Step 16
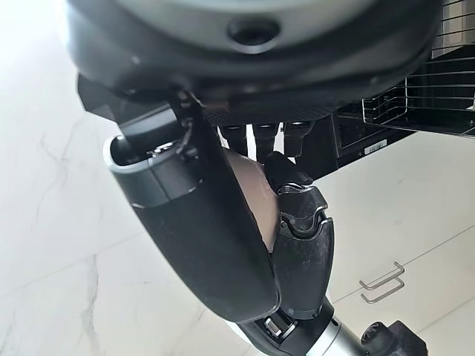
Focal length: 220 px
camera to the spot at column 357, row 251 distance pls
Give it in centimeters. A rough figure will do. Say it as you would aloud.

Fifty-eight centimetres.

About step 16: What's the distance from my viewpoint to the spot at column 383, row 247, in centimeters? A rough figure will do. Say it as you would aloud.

Sixty centimetres.

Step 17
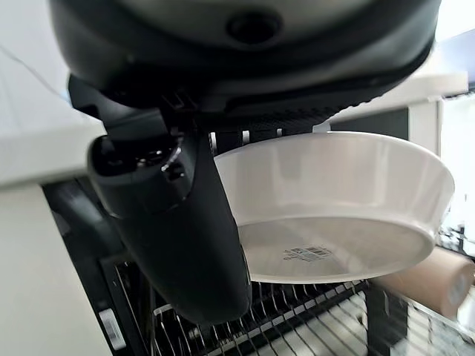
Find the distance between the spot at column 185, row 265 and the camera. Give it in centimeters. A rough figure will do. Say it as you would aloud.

Seven centimetres.

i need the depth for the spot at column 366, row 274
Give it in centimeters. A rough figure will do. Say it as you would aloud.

Twenty centimetres.

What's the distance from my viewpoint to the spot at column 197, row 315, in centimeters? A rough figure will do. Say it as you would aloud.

Eight centimetres.

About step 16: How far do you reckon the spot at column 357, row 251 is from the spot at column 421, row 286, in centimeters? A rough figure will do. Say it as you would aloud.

Thirty-four centimetres.

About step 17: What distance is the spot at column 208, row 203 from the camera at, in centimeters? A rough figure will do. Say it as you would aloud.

Seven centimetres.

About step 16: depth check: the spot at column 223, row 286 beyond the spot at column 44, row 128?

No.

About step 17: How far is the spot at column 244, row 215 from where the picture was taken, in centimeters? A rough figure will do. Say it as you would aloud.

Ten centimetres.

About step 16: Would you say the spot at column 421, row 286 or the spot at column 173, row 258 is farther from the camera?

The spot at column 421, row 286.

